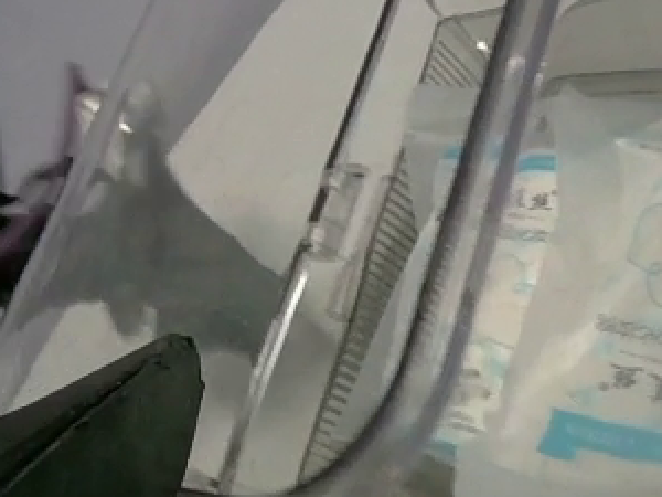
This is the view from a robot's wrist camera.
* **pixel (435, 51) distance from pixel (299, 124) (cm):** 37.8
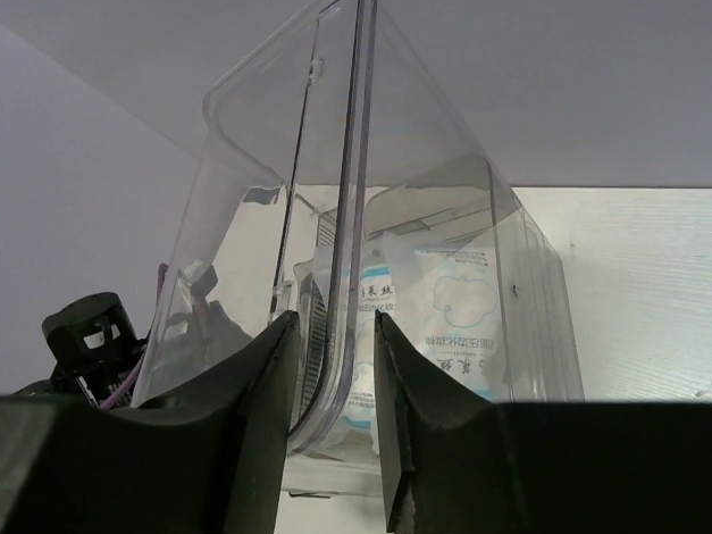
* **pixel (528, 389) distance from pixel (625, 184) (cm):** 25.6
